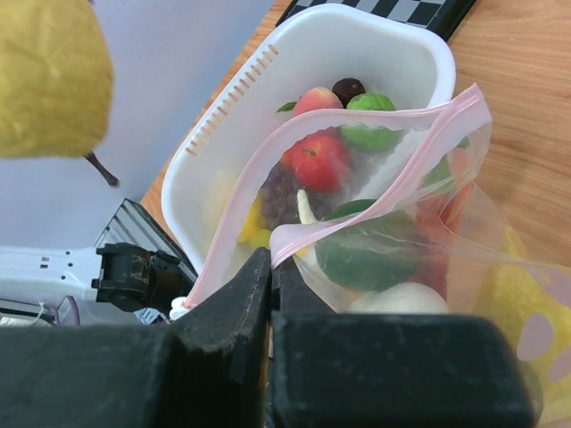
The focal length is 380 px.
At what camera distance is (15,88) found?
123mm

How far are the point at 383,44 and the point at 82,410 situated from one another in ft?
1.538

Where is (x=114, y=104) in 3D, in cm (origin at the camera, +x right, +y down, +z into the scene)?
(-33.2, -21.3, 74.2)

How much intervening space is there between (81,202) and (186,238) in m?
0.445

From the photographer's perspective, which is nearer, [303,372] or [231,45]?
[303,372]

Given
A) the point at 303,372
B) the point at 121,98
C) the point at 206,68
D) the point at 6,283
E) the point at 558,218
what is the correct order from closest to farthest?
the point at 303,372 → the point at 558,218 → the point at 6,283 → the point at 121,98 → the point at 206,68

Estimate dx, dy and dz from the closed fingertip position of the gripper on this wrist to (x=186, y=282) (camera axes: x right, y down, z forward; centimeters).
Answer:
(-15.8, 9.4, 47.7)

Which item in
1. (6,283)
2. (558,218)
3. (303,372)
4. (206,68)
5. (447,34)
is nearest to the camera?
(303,372)

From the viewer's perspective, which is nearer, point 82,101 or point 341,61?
point 82,101

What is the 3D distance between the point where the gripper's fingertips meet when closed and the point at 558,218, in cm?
35.9

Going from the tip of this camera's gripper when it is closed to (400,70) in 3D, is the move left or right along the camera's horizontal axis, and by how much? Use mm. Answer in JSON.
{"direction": "right", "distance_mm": 141}

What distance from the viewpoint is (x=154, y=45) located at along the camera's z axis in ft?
2.433

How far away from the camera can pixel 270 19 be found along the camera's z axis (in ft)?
2.627

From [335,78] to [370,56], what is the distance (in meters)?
0.081

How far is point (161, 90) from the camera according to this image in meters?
0.787

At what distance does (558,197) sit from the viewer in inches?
15.07

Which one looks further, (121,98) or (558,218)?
(121,98)

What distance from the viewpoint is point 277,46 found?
50.2 cm

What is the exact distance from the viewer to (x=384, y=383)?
3.1cm

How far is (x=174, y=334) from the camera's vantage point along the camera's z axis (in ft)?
0.134

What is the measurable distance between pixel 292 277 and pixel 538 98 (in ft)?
1.488

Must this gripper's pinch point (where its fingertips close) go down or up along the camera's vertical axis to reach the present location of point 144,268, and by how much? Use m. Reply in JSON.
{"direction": "down", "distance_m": 0.062}

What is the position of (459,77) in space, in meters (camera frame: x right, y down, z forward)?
(0.229, -0.180, 0.496)

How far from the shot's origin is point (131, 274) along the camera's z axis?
21.00 inches

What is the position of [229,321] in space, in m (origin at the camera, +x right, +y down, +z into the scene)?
(-0.012, 0.023, 0.081)

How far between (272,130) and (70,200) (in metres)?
0.475

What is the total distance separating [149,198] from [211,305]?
76.1cm
